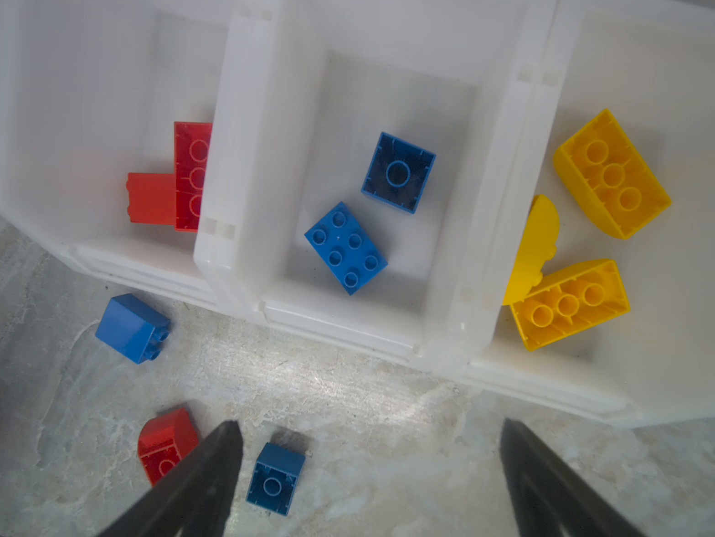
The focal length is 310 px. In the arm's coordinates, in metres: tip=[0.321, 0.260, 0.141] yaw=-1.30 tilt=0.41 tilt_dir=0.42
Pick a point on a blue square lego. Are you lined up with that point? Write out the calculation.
Blue square lego: at (401, 163)
Spot straight below the gripper: (390, 346)
Offset right in the picture ≈ 0.006 m
Offset up in the picture ≈ 0.097 m
Picture right, in the arm's axes = (cos(yaw), sin(yaw)) = (cos(-1.30), sin(-1.30)) = (0.267, -0.964)
Picture up, in the arm's axes = (-sin(yaw), cos(yaw)) = (0.964, 0.267)
Move = offset right · picture right + offset up · picture up = 0.006 · (0.267, -0.964) + 0.097 · (0.964, 0.267) = (0.095, 0.020) m
Goal = tip + move = (0.321, 0.260) + (0.095, 0.020) = (0.416, 0.280) m
Length of the move = √(0.095² + 0.020²) = 0.097 m
Lined up (within 0.02 m)? 0.097 ≥ 0.02, so no
